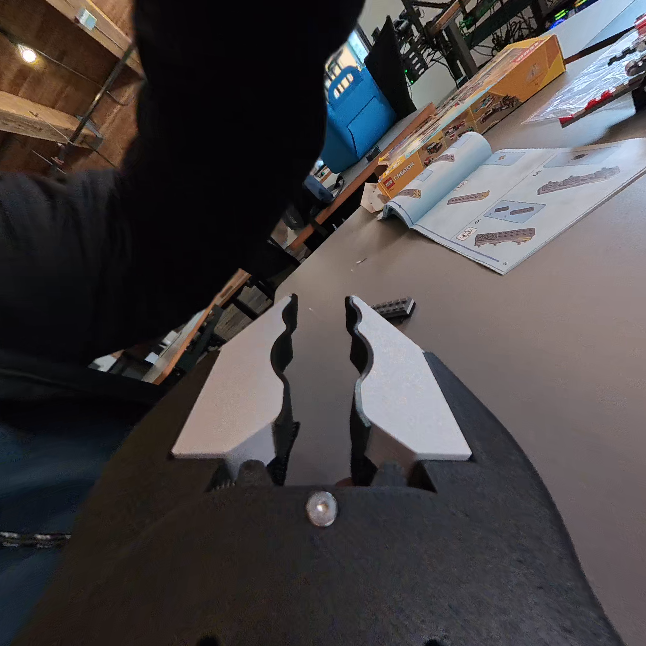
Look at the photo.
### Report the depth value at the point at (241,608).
4.0 cm

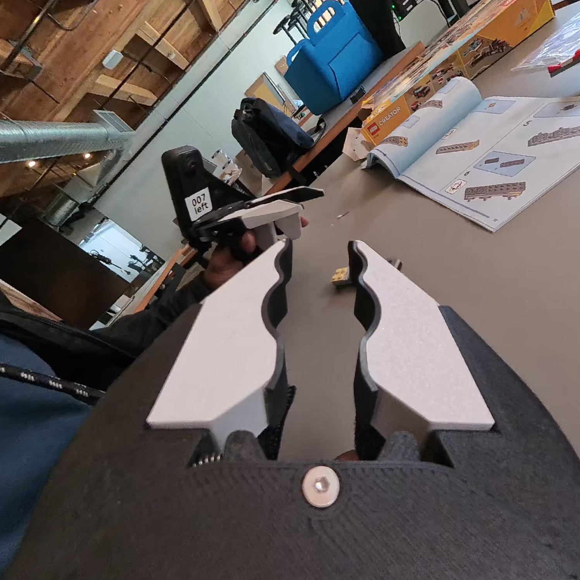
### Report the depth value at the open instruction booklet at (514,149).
23.6 cm

